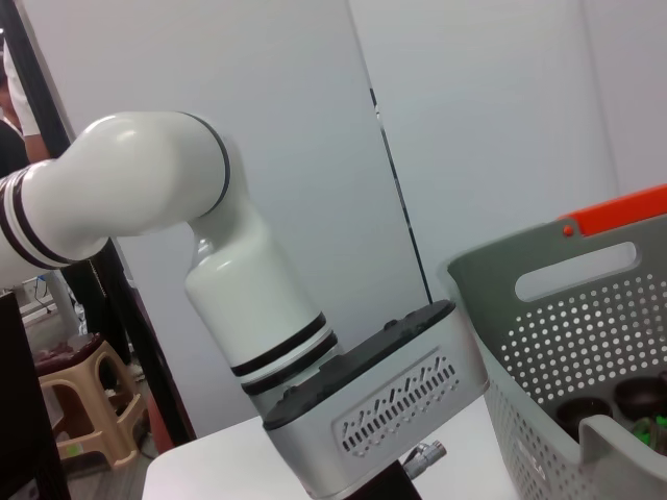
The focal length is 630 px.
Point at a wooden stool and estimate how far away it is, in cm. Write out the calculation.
Pixel: (100, 421)
Opposite edges: (77, 337), (112, 468)
Span in the image = sqrt((112 - 77)^2 + (468 - 337)^2) = 136 px
Physical span: about 54.4 cm
Distance from the camera = focal length * physical span / span in the image = 630 * 54.4 / 136 = 252.0 cm
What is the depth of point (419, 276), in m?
0.918
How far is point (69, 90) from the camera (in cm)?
83.0
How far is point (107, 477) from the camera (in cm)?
249.3
